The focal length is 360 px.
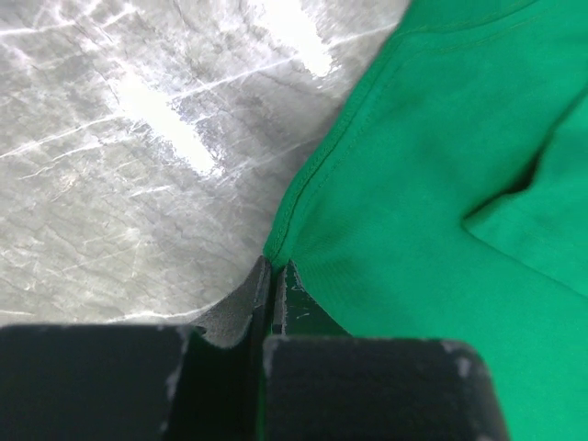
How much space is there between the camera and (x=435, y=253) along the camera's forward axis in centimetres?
18.7

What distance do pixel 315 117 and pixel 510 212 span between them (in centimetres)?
10.7

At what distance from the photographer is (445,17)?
0.482ft

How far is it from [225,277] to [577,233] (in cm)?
18.5

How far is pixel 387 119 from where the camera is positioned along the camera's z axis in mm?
161

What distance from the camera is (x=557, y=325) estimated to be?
212 mm

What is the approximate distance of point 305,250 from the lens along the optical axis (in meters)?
0.181

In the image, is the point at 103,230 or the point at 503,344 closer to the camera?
the point at 103,230

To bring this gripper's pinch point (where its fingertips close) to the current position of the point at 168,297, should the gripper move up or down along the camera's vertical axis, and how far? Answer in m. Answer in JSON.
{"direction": "down", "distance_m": 0.022}

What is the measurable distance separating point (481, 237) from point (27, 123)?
21.9cm

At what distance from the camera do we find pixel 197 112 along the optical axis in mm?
157

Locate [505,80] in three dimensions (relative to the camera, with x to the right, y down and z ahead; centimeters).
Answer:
(9.4, -6.3, 15.8)

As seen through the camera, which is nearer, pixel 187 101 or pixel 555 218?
pixel 187 101

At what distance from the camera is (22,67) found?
0.480 feet

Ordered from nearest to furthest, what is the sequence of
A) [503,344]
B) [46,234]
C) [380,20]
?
[380,20] < [46,234] < [503,344]

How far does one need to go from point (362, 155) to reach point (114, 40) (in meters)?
0.115

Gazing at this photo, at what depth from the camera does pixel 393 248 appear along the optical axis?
0.603ft

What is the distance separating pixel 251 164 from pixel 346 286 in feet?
0.265

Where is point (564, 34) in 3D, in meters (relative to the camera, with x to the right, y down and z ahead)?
(0.117, -0.081, 0.153)

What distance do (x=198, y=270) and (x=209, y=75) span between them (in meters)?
0.095

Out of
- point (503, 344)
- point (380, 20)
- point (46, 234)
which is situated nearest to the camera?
point (380, 20)

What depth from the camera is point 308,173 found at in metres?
0.165

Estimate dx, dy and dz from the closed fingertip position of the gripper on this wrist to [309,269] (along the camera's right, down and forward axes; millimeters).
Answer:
(14, 6, 36)

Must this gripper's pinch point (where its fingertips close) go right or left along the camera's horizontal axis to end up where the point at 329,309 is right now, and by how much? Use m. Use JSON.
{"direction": "right", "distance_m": 0.026}

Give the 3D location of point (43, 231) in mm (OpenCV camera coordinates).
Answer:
(-122, 4, 174)

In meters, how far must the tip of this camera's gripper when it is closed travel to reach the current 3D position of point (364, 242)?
0.053
